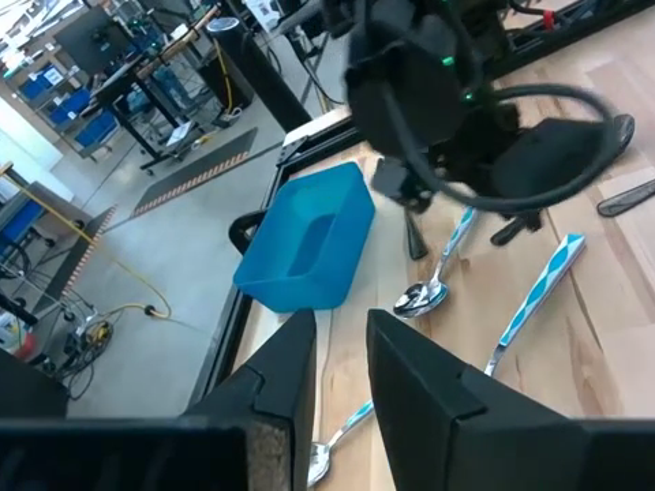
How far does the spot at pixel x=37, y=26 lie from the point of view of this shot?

16 feet

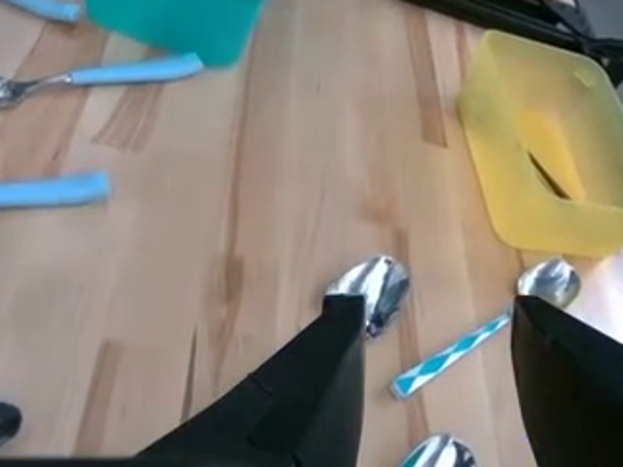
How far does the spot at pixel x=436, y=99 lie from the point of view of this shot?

2 feet

